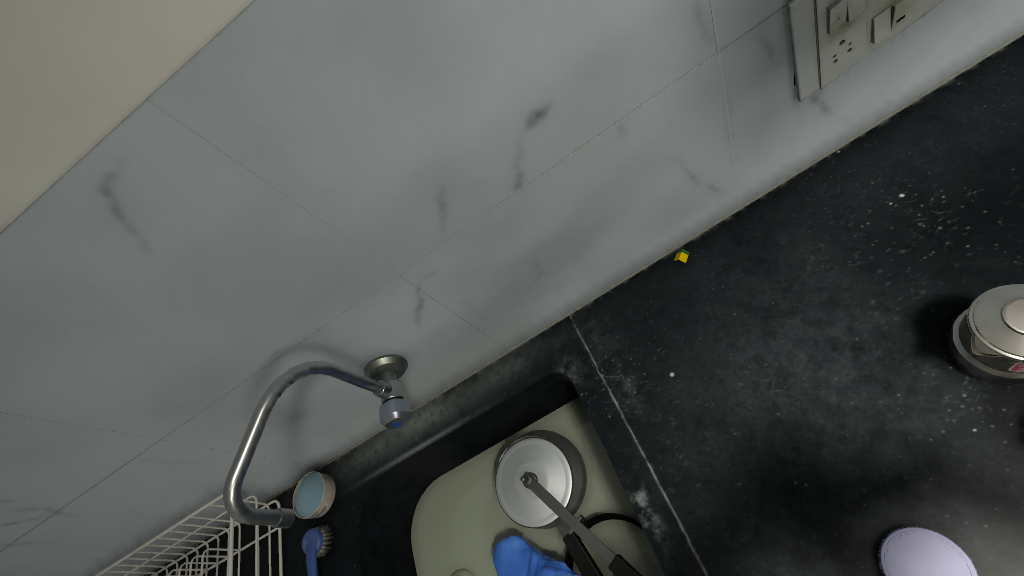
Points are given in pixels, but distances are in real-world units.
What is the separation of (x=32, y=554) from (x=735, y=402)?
117.3cm

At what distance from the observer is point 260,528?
91.7 centimetres

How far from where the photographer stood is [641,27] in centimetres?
45.5

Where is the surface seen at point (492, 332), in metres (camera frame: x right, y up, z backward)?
(-0.032, -0.073, -0.765)

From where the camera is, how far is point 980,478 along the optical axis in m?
0.483

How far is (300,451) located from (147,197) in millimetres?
571

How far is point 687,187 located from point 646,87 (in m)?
0.196

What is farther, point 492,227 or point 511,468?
point 511,468

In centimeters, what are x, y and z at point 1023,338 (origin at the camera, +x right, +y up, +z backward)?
(49.3, -4.9, -44.8)

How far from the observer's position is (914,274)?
0.589m

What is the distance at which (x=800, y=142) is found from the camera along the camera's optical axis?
66.8cm

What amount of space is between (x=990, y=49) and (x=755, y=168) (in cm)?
36.1

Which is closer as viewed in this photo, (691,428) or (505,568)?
(691,428)

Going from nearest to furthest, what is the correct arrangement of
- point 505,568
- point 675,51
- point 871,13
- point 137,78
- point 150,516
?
point 137,78, point 675,51, point 871,13, point 505,568, point 150,516

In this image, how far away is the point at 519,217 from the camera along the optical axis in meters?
0.590

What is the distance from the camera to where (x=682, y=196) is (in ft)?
2.195

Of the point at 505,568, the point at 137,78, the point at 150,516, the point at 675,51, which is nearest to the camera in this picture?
the point at 137,78

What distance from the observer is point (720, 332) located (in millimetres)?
669

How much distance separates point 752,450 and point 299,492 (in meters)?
0.781

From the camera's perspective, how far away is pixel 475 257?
0.618 m

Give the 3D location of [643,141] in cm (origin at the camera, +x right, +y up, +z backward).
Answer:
(16.0, 17.8, -56.6)

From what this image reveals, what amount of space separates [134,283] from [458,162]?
355 mm

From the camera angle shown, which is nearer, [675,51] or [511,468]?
[675,51]
